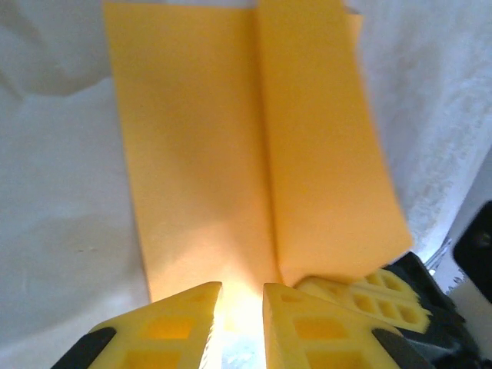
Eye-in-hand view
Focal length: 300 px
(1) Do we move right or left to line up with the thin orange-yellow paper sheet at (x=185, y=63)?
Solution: left
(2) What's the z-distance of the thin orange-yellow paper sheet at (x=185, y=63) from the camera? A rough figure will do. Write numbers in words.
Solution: eight centimetres
